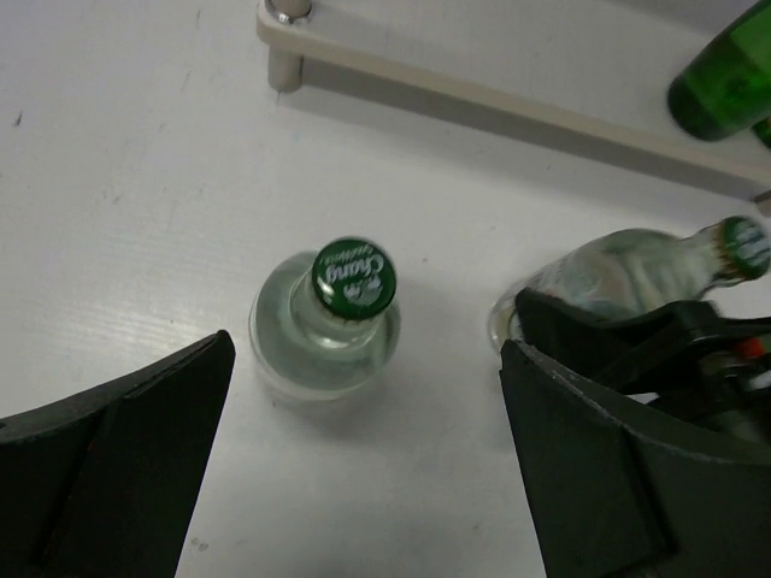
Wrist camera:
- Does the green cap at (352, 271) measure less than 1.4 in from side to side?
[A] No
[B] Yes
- B
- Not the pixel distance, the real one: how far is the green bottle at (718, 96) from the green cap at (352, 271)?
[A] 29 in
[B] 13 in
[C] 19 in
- B
